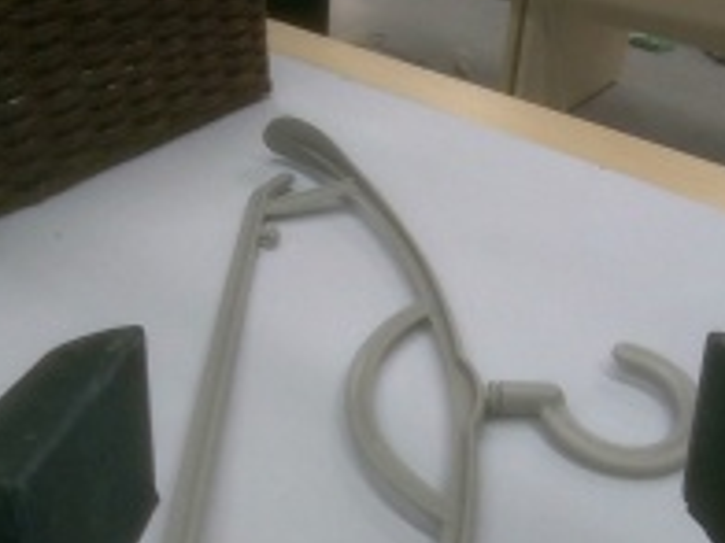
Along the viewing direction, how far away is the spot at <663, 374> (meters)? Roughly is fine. It's roughly 0.31 m from the lens.
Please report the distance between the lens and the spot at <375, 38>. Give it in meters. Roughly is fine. Its depth is about 2.48 m.
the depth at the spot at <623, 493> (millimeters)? Estimated at 274 mm.
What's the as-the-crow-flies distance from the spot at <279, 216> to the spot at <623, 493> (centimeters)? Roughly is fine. Straight line: 22 cm.
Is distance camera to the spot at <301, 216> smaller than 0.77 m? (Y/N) Y
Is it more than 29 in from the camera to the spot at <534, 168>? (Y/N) N
